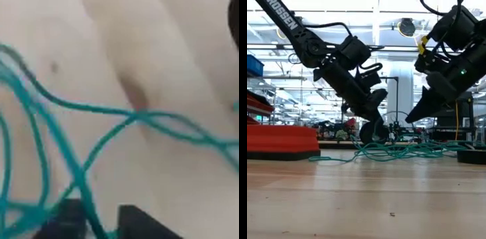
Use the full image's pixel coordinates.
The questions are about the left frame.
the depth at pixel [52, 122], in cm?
From the lens, pixel [52, 122] is about 20.6 cm away.

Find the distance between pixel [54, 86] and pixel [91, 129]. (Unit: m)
Between pixel [54, 86] and pixel [91, 129], the distance is 0.029 m.

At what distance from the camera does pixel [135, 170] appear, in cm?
The distance from the camera to pixel [135, 170] is 20.0 cm.

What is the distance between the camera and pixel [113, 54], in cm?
Seen from the camera, pixel [113, 54] lies at a depth of 23.5 cm.

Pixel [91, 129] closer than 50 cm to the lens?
Yes.

